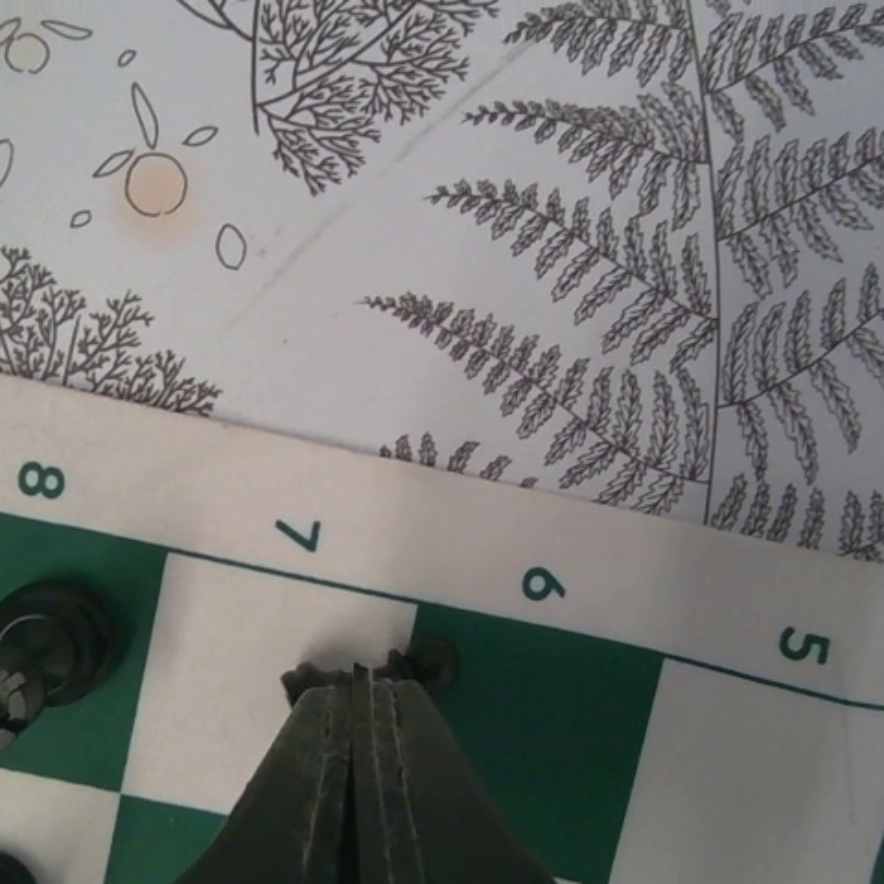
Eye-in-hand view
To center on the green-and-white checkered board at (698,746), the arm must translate right.
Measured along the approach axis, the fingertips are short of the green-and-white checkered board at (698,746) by 0.6 in.
